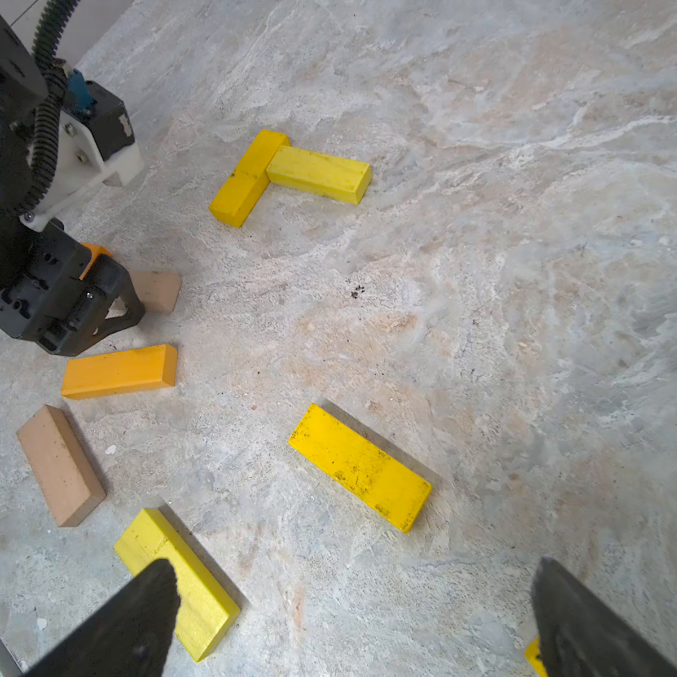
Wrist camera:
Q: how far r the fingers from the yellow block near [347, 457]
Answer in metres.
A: 0.143 metres
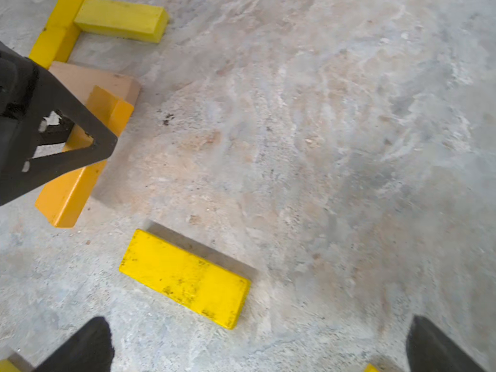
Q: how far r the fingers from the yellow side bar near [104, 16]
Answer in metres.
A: 0.314 metres
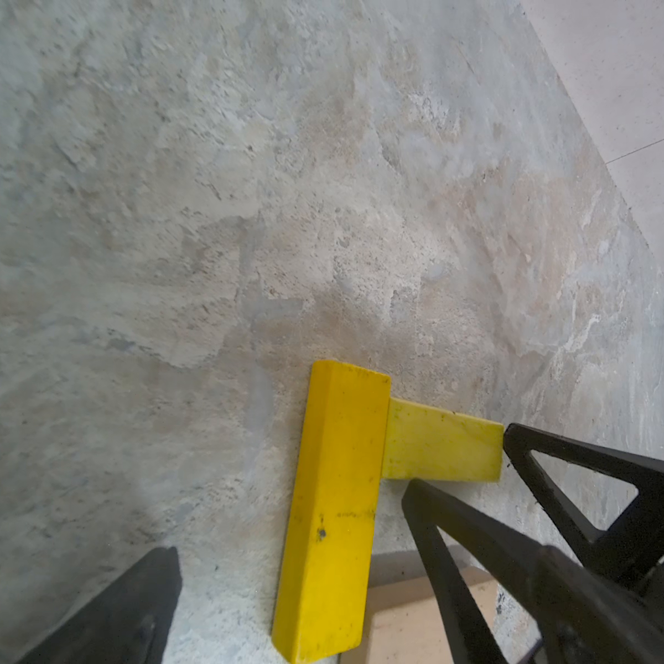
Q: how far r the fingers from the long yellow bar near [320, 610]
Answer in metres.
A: 0.037 metres
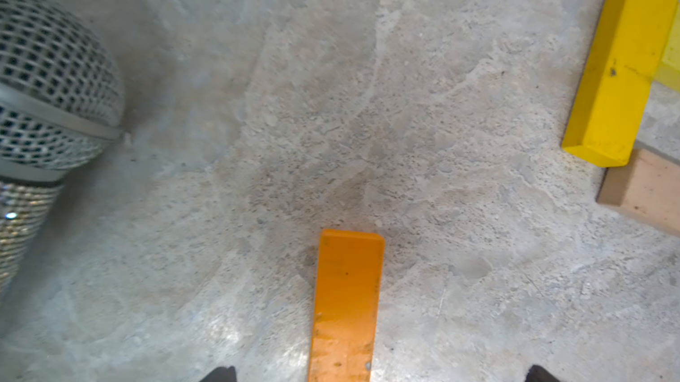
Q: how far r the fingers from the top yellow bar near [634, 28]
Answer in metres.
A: 0.187 metres
